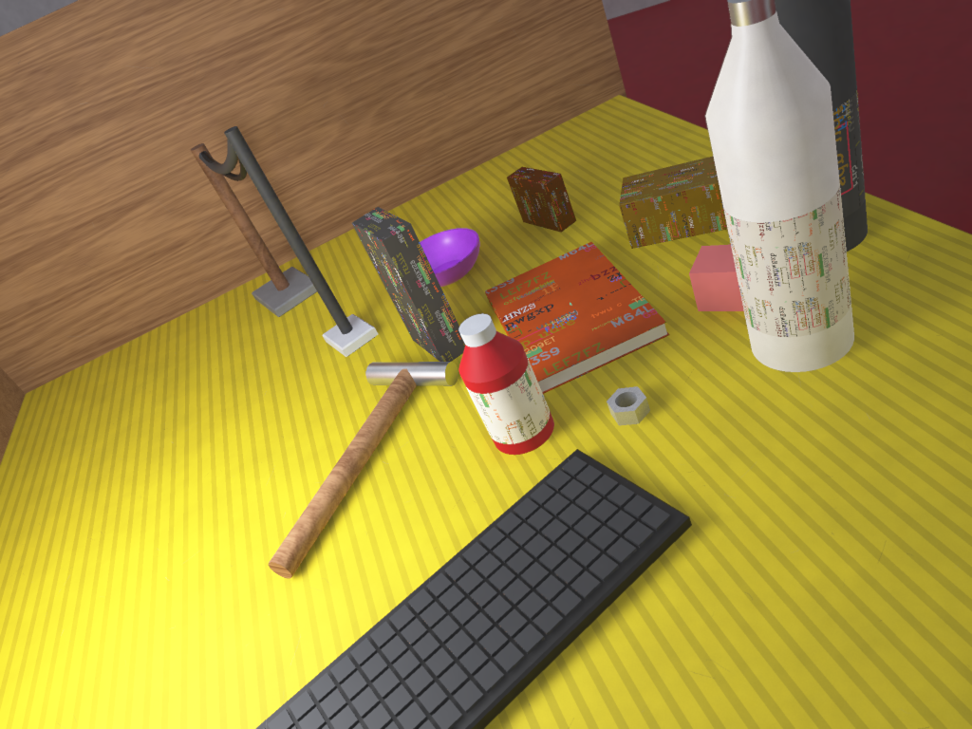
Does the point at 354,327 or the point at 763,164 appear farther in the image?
the point at 354,327

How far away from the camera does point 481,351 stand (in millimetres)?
664

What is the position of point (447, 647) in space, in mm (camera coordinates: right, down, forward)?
(-28, 210, 565)

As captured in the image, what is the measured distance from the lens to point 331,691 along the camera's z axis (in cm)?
57.0

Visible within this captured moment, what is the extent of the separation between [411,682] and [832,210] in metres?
0.474

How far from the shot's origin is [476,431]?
2.515 ft

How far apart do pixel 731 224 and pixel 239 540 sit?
553 mm

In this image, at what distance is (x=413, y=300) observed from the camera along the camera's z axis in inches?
32.40

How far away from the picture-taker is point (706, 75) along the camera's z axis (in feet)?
9.763

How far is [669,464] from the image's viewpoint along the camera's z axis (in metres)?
0.643

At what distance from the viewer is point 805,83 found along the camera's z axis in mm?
534

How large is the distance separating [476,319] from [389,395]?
0.195m

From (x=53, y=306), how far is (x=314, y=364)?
1.676ft

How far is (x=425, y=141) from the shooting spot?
126.1cm

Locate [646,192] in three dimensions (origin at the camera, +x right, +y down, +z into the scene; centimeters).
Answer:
(18.8, -20.1, 89.2)

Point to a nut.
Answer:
[631, 411]

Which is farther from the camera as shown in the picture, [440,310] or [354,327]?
[354,327]

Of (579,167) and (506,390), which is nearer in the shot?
(506,390)
